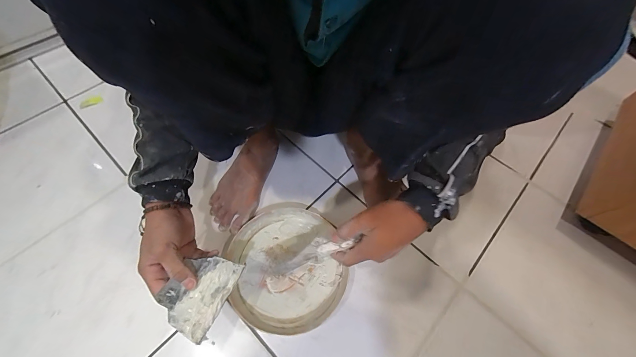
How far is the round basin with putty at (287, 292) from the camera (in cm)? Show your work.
Edges: (285, 203), (285, 335)
Physical size ≈ 23.0 cm
Apparent size = 335 - 203 = 132 px
Focal length ≈ 270 px
Depth = focal length · physical size / apparent size = 270 · 23.0 / 132 = 47.0 cm
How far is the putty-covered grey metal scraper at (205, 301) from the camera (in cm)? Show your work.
Edges: (221, 257), (178, 331)
Physical size ≈ 11.4 cm
Apparent size = √((221 - 178)² + (331 - 257)²) = 86 px
Depth = focal length · physical size / apparent size = 270 · 11.4 / 86 = 35.8 cm
